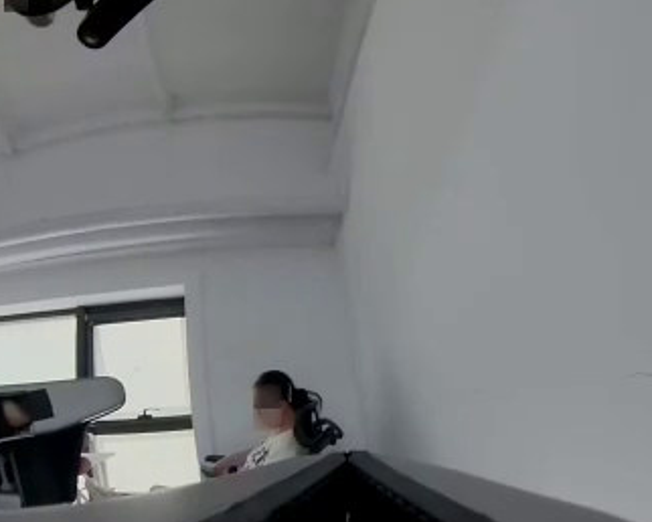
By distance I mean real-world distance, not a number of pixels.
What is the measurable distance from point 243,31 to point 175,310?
80.23 inches

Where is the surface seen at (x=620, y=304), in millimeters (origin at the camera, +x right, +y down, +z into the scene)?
(423, 50, 326)

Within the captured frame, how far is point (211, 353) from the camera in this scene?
1.77 meters

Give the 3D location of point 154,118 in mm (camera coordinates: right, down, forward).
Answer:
(-1368, -1165, 2239)

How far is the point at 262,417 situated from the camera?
1.15 meters

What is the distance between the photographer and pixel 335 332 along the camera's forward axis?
189.4 centimetres

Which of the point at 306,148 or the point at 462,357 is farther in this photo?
the point at 306,148

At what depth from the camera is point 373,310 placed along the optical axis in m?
1.44

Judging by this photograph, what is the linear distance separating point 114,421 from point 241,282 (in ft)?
4.44

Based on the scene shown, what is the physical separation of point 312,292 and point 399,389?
0.97 meters

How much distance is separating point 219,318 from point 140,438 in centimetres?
103.1

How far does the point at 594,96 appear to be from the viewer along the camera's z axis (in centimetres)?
34.7

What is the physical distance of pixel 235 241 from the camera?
1.97m

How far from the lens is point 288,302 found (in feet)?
6.36

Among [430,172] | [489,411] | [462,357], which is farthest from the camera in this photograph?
[430,172]

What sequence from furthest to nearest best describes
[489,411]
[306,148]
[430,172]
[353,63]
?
[306,148]
[353,63]
[430,172]
[489,411]

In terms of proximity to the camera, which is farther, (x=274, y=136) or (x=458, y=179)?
(x=274, y=136)

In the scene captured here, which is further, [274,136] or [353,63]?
[274,136]

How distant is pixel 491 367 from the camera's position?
617 millimetres

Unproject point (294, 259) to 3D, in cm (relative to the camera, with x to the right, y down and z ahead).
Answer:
(-21.1, -0.9, 205.7)

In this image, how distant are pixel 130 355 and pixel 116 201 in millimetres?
1091

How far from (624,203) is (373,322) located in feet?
3.97

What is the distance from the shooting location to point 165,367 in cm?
195.9
